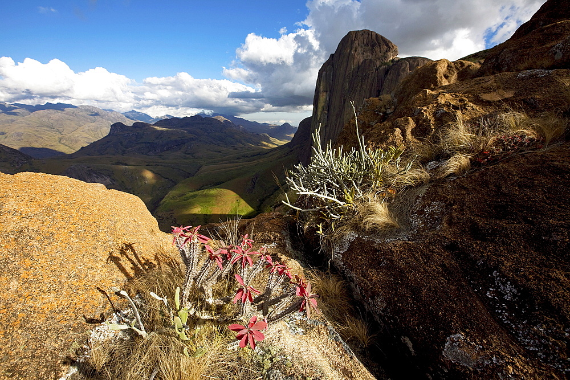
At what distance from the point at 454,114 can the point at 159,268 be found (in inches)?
245

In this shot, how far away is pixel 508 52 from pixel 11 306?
10783mm

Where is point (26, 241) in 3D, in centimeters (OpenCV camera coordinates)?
(-302, 60, 280)

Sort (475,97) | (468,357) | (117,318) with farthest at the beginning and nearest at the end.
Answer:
(475,97)
(117,318)
(468,357)

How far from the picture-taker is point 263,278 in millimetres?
3318

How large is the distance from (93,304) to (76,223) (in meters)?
1.26

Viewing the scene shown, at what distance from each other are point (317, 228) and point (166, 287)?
2.44 m

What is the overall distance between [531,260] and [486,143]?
2372 mm

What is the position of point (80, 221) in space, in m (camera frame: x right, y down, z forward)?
(-2.79, 0.44, 3.27)

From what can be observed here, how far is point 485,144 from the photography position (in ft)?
13.0

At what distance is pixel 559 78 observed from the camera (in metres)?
4.76

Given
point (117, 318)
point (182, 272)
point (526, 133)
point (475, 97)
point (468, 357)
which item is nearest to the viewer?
point (468, 357)

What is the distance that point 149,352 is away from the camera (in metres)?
2.09

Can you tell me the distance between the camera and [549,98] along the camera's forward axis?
15.0 ft

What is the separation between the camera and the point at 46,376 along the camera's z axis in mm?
2008

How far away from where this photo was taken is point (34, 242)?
280cm

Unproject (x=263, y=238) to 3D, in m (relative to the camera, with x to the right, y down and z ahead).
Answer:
(-0.39, 0.87, 4.24)

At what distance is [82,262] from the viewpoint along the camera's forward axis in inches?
113

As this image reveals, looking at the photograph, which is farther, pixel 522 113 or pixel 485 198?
pixel 522 113

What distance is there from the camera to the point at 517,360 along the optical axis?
6.10 feet

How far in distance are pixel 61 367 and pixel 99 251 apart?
1.32 m

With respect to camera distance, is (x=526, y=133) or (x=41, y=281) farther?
(x=526, y=133)

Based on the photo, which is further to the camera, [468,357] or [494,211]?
[494,211]
